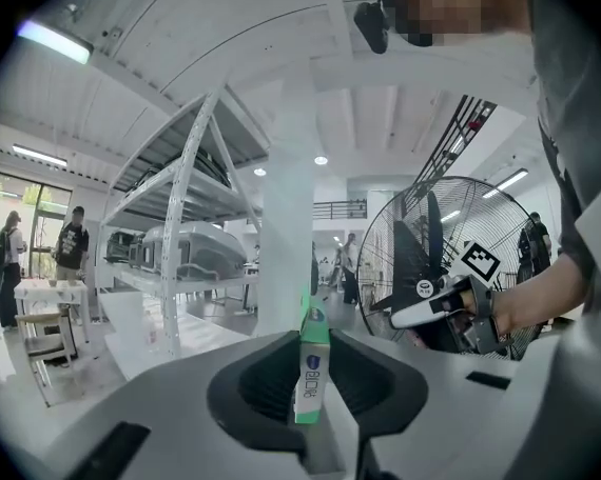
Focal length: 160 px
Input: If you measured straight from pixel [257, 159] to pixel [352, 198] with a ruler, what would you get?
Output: approx. 5275mm
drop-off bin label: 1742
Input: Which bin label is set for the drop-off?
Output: The drop-off bin label is 1742.
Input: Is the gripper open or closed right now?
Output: Closed on an object
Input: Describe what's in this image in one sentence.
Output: A gripper holds a small white and green box in a bright workshop-like room with metal shelving, a large fan and several people in the background.
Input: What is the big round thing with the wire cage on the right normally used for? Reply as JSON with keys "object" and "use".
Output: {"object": "fan", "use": "moving air to cool or ventilate a space"}
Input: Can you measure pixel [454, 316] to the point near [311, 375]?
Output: approx. 242mm
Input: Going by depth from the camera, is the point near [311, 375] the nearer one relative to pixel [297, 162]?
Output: yes
